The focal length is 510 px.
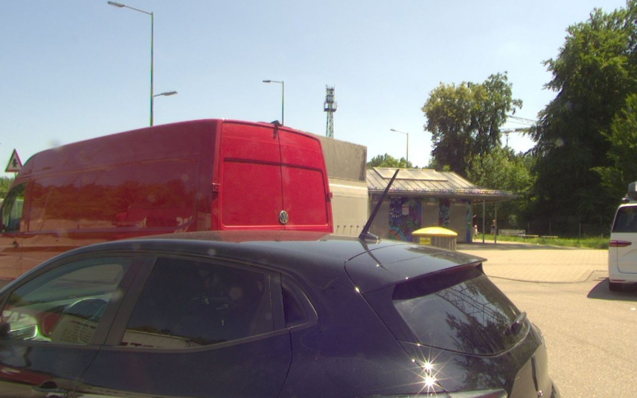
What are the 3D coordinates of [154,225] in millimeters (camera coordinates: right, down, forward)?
(-1710, 277, 5557)

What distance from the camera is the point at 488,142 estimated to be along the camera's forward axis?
199ft

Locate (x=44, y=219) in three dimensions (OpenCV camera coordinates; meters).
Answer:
(-3.73, 0.28, 7.37)

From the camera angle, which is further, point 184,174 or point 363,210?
point 363,210

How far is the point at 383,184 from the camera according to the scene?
94.2 ft

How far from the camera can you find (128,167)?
6053mm

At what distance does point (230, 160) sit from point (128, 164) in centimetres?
154

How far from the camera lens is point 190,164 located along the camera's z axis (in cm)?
529

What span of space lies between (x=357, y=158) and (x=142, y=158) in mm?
4397

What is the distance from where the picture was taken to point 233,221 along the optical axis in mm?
5134

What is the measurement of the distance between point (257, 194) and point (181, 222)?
2.62 ft

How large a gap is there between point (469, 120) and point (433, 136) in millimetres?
5096

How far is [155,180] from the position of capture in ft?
18.5

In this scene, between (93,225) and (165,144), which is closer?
(165,144)

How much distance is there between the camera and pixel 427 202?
29470 millimetres

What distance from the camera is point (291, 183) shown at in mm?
5720

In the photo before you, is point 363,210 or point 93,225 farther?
point 363,210

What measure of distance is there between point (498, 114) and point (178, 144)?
62.0 meters

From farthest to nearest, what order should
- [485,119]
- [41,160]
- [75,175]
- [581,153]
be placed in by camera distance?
[485,119], [581,153], [41,160], [75,175]

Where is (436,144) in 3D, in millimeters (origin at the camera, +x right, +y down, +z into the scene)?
(14936, -6653, 63288)

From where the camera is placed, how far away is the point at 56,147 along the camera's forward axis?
7.41 meters

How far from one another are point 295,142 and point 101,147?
2485 mm

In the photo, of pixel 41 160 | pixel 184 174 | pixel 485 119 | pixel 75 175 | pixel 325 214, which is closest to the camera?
pixel 184 174
